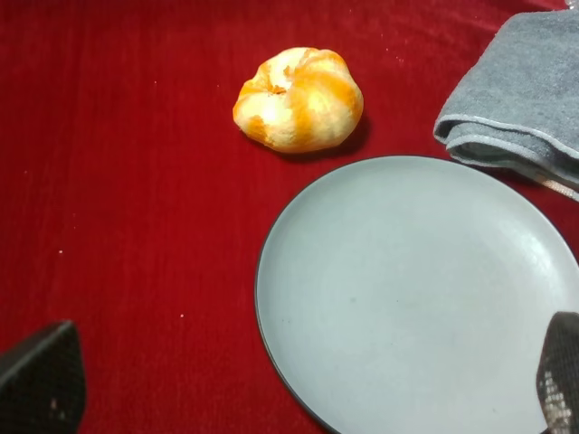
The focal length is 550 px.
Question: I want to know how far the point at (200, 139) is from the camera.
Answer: Estimated at 0.45 m.

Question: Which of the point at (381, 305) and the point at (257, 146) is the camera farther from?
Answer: That would be the point at (257, 146).

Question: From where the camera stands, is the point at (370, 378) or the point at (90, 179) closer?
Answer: The closer one is the point at (370, 378).

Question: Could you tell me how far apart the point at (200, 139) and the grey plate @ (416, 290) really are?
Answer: Around 0.21 m.

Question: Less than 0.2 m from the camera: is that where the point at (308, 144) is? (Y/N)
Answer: N

